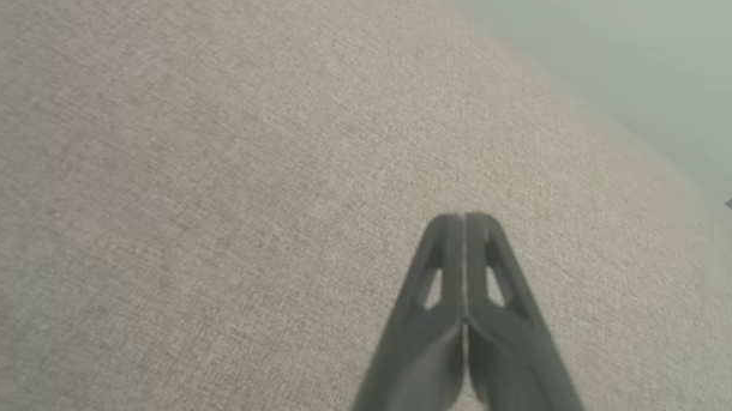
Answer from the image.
[request] Which is closest to the camera between the spot at pixel <132, 43> and the spot at pixel <78, 151>?
[reply] the spot at pixel <78, 151>
[request] closest to cam between the spot at pixel <287, 298> and the spot at pixel <405, 18>?
[reply] the spot at pixel <287, 298>
[request] Give me the range from the camera to the spot at pixel <669, 231>.
[reply] 363 mm
[request] How far off is the spot at pixel <138, 137> from whoever took this picture?
[reply] 209 mm
[request] Determine whether the spot at pixel <46, 230> is positioned at a distance of less than 330 mm from the camera.
[reply] yes
